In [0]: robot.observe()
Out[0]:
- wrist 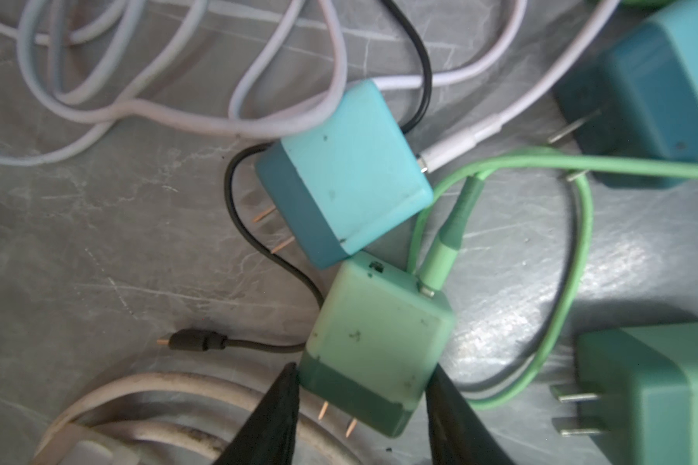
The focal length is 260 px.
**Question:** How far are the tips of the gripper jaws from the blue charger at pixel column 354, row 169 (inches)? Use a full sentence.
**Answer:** Right now, the blue charger at pixel column 354, row 169 is 2.7 inches from the gripper tips.

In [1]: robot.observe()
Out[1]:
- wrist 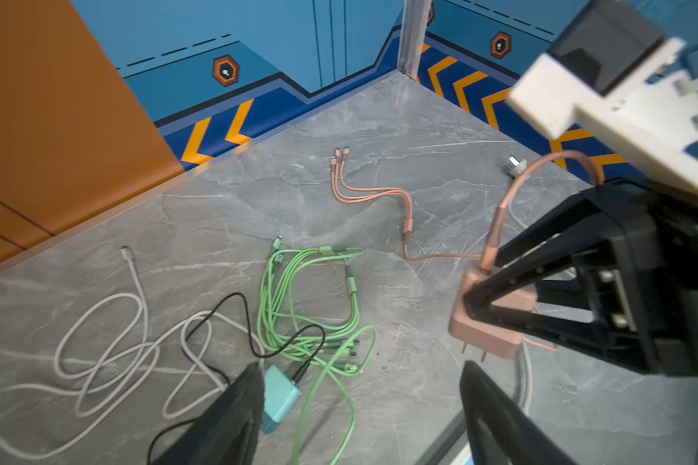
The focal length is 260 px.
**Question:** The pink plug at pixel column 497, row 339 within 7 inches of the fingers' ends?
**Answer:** Yes.

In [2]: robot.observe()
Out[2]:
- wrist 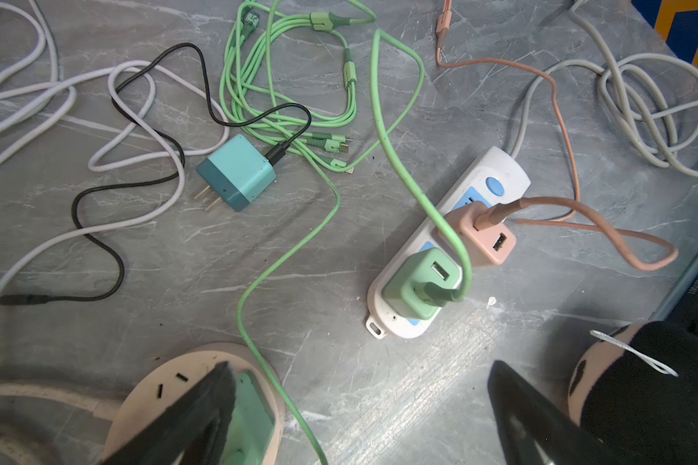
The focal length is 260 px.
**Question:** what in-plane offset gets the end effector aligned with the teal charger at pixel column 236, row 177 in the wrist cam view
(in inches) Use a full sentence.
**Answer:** To face the teal charger at pixel column 236, row 177 head-on, the hand should translate 3.8 inches to the left and 1.1 inches up.

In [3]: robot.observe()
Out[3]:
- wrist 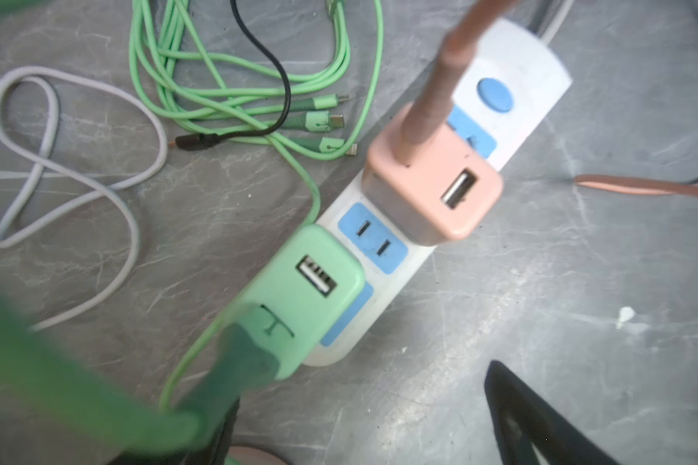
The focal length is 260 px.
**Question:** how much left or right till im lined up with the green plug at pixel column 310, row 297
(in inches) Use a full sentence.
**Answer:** Centering the tool tip on the green plug at pixel column 310, row 297 calls for a sideways translation of 0.6 inches to the left.

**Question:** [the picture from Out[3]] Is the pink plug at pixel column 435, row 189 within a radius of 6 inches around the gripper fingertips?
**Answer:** Yes.

